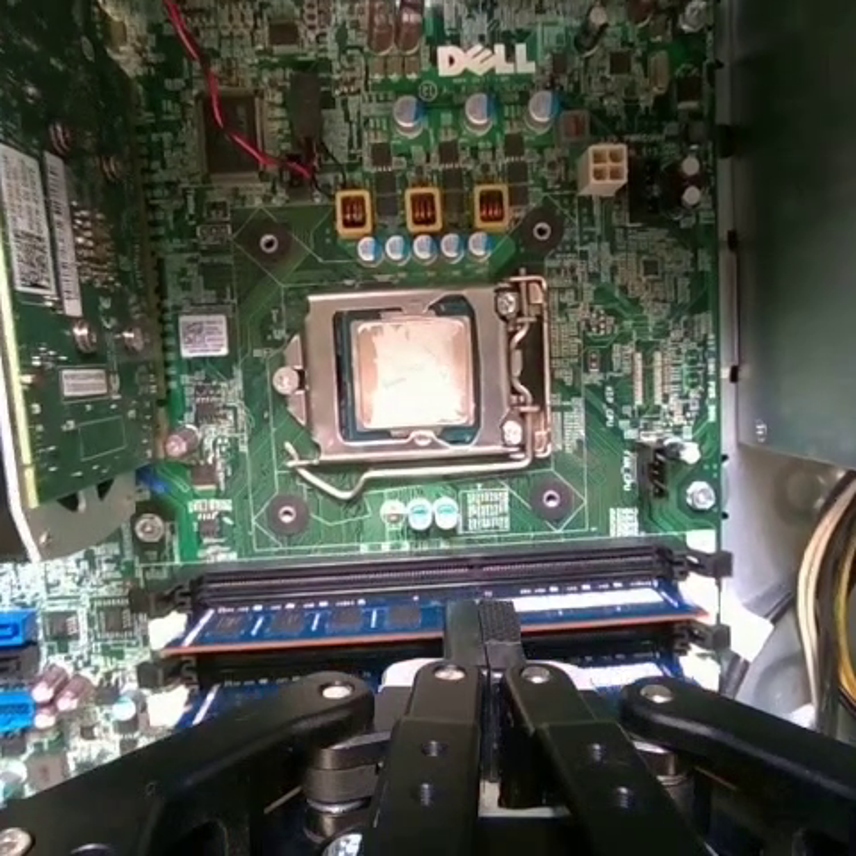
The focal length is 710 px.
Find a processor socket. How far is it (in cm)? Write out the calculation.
Position in the image: (427, 378)
Edge pixels: (287, 401), (548, 378)
Size in the image = √((548 - 287)² + (401 - 378)²) = 262 px
Real size ≈ 7.3 cm
Distance = focal length · real size / size in the image = 710 · 7.3 / 262 = 19.8 cm
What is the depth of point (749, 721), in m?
0.103
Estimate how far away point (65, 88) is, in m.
0.146
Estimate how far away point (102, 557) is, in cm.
19.9
